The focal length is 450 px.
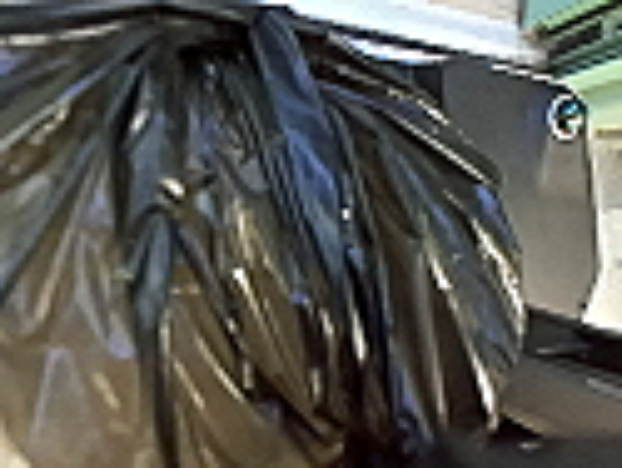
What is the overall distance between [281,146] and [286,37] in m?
0.037

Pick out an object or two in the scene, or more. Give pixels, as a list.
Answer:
- black trash bag (241,286)

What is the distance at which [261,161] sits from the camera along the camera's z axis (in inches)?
5.24

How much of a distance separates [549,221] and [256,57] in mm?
533

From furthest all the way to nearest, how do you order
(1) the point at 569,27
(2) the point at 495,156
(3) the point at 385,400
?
(1) the point at 569,27
(2) the point at 495,156
(3) the point at 385,400

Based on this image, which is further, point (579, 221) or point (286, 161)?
point (579, 221)

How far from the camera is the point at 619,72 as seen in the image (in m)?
0.785

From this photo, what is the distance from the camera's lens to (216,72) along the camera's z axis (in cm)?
14.3

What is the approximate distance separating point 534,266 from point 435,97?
237 millimetres

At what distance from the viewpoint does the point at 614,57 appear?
81.7 cm

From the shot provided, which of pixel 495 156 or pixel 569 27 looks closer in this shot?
pixel 495 156

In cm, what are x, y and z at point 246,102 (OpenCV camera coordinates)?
(-2.0, -4.1, 13.9)

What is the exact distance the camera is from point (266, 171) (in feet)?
0.433

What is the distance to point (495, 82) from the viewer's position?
0.553 metres

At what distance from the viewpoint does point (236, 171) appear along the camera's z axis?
0.436 ft

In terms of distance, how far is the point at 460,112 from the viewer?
21.03 inches

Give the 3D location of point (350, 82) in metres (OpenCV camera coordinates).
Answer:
(0.014, -0.052, 0.155)

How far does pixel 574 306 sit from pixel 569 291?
0.020m
